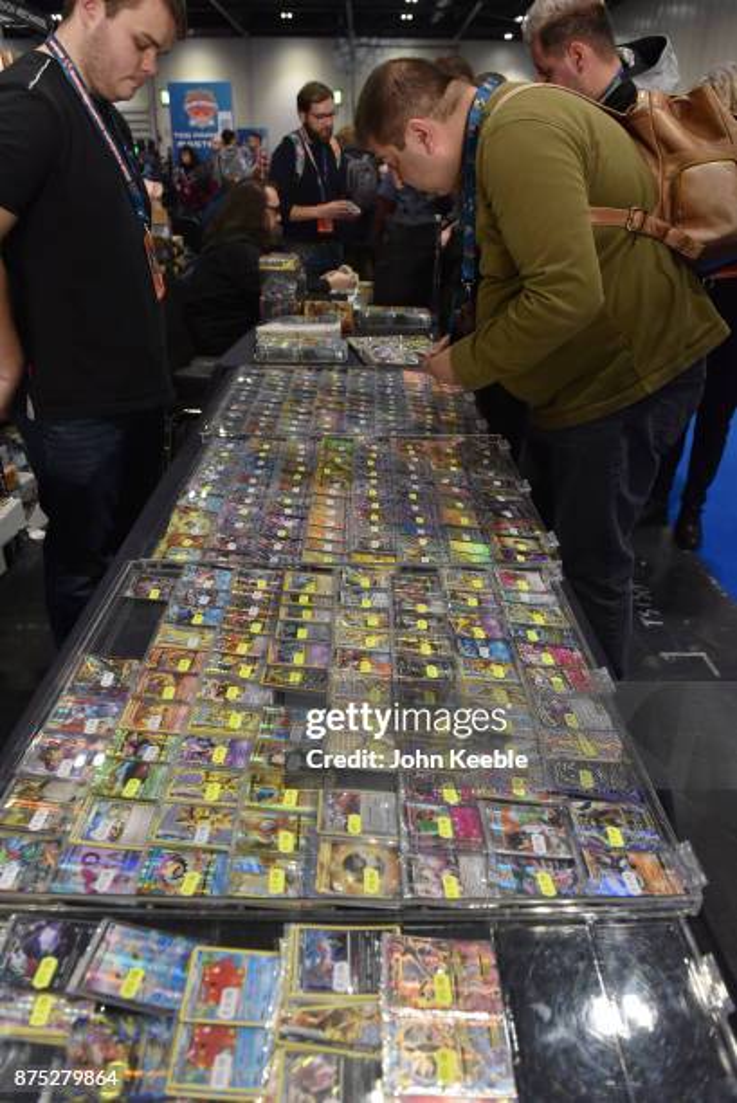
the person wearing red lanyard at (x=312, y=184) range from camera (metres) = 4.28
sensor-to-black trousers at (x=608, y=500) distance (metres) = 2.02
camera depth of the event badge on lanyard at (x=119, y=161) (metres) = 1.90
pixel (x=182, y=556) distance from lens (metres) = 1.74
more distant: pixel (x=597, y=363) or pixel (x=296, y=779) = pixel (x=597, y=363)
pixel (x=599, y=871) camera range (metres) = 1.22
